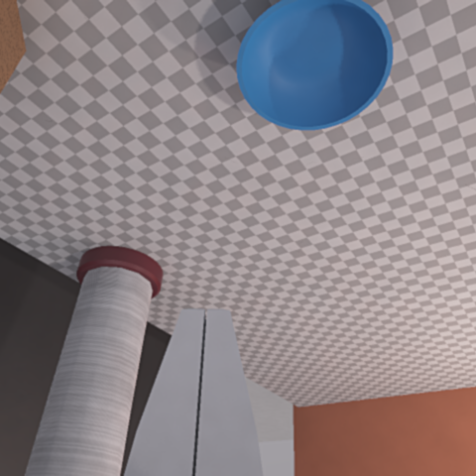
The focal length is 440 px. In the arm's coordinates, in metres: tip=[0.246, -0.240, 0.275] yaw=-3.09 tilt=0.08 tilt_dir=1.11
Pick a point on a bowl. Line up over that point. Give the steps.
Bowl: pixel (314, 62)
Going straight down, the gripper lands at: (239, 8)
Gap right in the image: about 0.046 m
Gap up in the image: about -0.029 m
Image right, in the arm's axes = (cos(yaw), sin(yaw)) = (cos(-3.09), sin(-3.09)) = (-0.999, -0.052)
Image up, in the arm's axes = (-sin(yaw), cos(yaw)) = (0.052, -0.999)
Move = gap right * image right + gap up * image up = 0.046 * (-0.999, -0.052) + (-0.029) * (0.052, -0.999) = (-0.047, 0.027) m
New position = tip + move = (0.246, -0.240) + (-0.047, 0.027) = (0.199, -0.213) m
Length of the move = sqrt((-0.047)^2 + 0.027^2) = 0.054 m
Lined up to begin with (within 0.02 m)? 0.054 >= 0.02, so no
